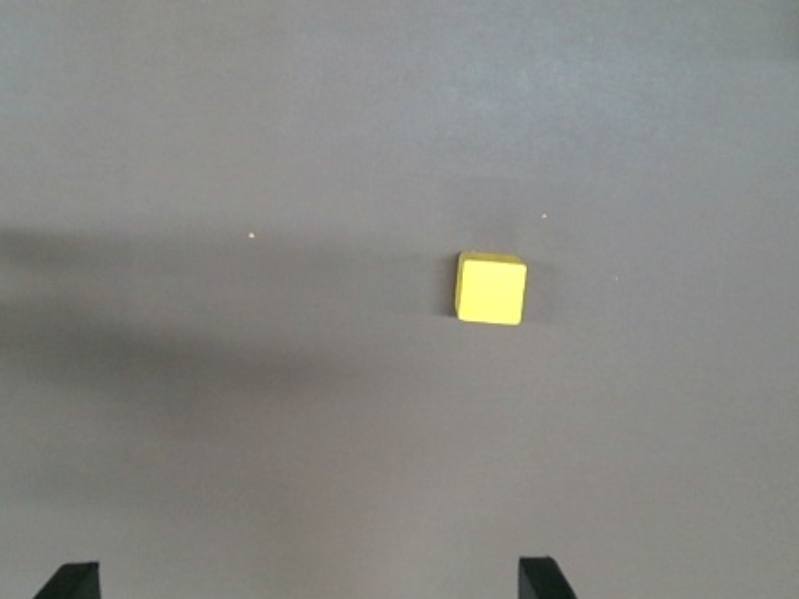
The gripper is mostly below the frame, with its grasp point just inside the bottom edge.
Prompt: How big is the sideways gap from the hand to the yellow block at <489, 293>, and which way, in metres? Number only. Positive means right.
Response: 0.118

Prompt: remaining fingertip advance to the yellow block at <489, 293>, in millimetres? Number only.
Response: 397

